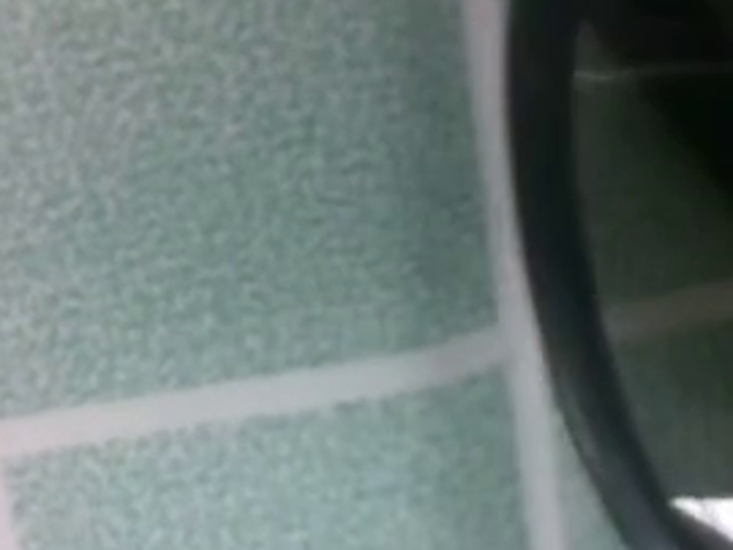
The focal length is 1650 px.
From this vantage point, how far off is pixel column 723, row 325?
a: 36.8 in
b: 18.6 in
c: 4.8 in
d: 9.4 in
c
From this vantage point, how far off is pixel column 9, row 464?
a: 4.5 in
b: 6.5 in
a
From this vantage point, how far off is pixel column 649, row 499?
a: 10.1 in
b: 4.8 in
b
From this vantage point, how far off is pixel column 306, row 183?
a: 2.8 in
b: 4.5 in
b
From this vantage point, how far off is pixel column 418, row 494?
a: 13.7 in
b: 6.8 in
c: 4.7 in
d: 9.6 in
c
